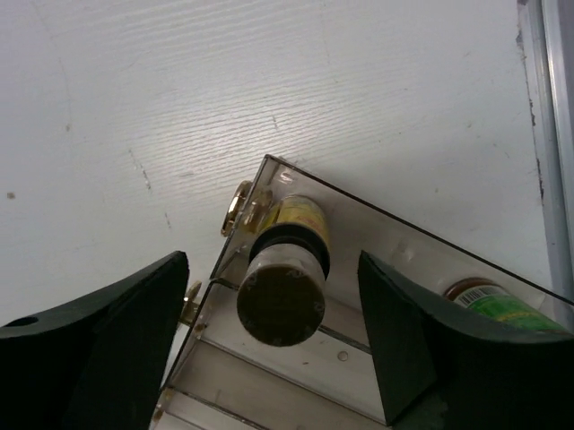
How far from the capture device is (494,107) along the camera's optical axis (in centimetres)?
23.7

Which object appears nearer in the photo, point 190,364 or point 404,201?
point 404,201

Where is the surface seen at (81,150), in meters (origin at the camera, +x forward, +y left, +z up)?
(0.263, 0.156, 0.053)

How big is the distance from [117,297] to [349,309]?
0.674 feet

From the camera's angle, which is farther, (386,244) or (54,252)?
(54,252)

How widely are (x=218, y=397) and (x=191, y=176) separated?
0.604 ft

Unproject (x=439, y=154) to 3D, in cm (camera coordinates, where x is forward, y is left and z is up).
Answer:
(24.5, -10.6, 4.6)

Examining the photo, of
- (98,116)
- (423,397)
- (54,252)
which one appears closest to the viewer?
(423,397)

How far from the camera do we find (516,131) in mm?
238

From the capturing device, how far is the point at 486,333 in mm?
67

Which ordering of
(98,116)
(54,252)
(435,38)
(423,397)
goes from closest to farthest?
(423,397)
(435,38)
(98,116)
(54,252)

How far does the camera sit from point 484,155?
243mm

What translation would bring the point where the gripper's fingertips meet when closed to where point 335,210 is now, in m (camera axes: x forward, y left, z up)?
(0.107, -0.042, 0.023)

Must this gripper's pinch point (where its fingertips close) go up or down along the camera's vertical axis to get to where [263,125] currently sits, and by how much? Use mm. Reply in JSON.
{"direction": "up", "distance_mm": 84}

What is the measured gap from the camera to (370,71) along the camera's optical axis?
239 mm

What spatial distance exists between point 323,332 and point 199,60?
22.2 cm

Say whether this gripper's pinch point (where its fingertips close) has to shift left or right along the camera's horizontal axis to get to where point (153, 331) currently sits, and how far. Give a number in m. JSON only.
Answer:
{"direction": "left", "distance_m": 0.036}

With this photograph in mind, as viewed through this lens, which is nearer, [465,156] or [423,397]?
[423,397]

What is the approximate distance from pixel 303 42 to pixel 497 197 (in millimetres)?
174

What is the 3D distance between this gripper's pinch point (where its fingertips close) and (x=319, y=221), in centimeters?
4.9

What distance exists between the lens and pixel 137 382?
100 millimetres

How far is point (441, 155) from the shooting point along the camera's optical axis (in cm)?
24.5

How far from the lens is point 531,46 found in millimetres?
235

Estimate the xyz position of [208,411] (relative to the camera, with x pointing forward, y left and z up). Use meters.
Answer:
(0.295, 0.067, -0.162)

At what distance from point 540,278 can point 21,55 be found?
1.355 ft

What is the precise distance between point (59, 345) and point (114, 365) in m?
0.02

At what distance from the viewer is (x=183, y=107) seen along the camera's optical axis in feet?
0.83
